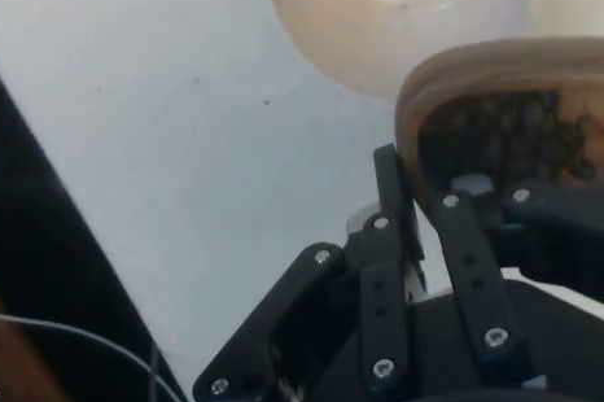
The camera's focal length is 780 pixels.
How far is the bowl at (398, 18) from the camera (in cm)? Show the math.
Physical span: about 11.8 cm
Edges: (285, 30), (522, 30)
Span in the image = 522 - 285 = 237 px
Distance = focal length * physical span / span in the image = 780 * 11.8 / 237 = 38.8 cm
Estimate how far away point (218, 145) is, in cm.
51.6
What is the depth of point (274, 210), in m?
0.55
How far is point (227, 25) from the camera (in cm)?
44.6
